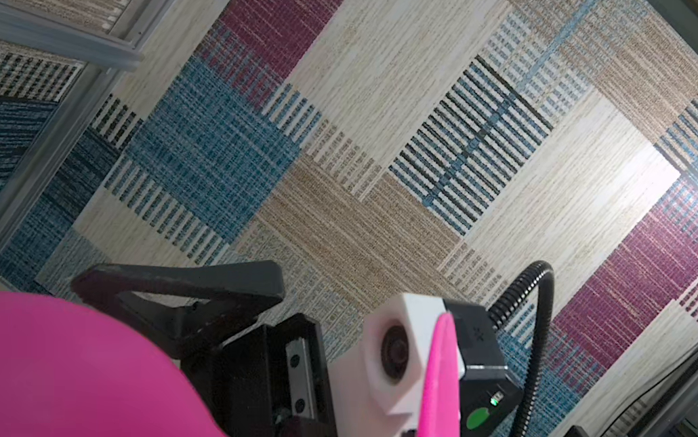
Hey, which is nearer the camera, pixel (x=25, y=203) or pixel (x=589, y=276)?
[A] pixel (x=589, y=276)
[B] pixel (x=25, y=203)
[A] pixel (x=589, y=276)
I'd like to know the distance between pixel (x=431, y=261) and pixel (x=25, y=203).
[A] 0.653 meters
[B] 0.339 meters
[A] 0.653 meters
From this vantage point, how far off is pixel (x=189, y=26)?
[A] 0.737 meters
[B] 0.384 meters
[A] 0.737 meters
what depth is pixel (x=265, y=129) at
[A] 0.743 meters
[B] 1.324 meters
[A] 0.743 meters
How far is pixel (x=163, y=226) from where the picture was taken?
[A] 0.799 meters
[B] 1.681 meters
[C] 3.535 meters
[A] 0.799 meters
